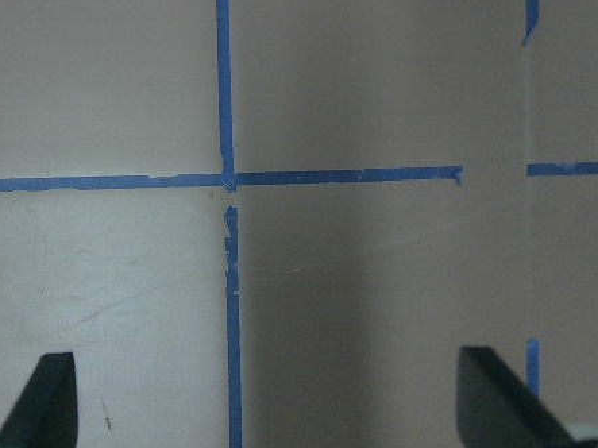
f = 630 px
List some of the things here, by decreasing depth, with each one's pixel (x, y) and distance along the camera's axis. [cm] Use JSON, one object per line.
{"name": "blue tape", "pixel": [532, 346], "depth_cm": 50.0}
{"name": "blue tape", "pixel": [447, 173], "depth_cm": 49.6}

